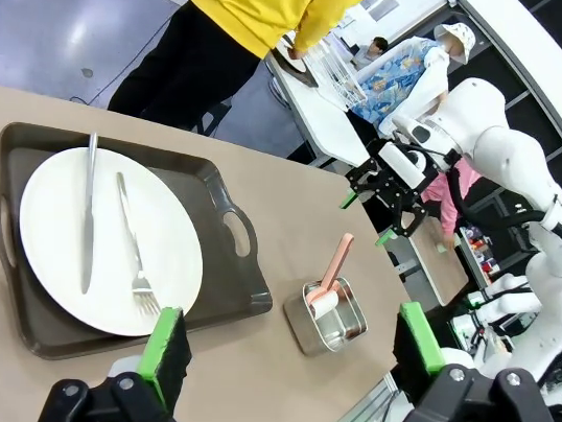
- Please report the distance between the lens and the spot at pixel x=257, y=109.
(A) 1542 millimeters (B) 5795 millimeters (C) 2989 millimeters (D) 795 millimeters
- C
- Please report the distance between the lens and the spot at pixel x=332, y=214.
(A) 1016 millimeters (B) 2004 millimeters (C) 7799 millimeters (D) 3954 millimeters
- A
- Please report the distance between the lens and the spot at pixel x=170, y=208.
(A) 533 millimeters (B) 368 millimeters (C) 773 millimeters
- A
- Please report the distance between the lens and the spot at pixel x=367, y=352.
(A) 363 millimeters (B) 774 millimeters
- B
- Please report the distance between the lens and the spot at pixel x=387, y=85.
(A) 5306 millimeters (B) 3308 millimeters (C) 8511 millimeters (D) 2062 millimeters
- D
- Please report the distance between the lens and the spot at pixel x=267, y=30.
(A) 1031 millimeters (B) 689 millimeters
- A
